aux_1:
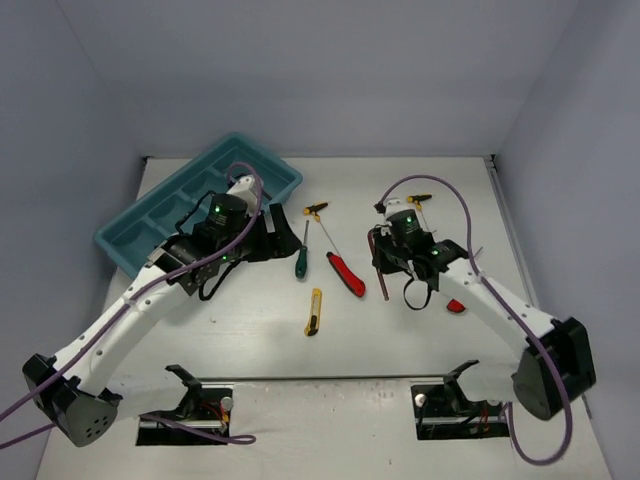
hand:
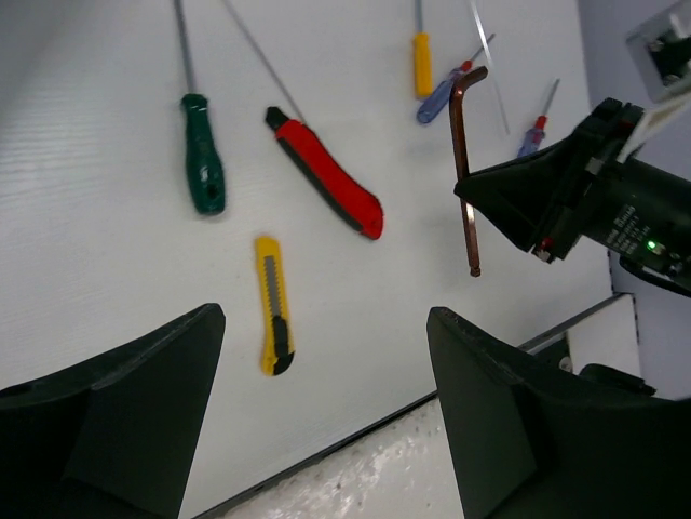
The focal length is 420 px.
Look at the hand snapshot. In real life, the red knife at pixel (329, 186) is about 15.8 centimetres long.
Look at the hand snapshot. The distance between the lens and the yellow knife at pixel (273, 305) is 38.6 centimetres.
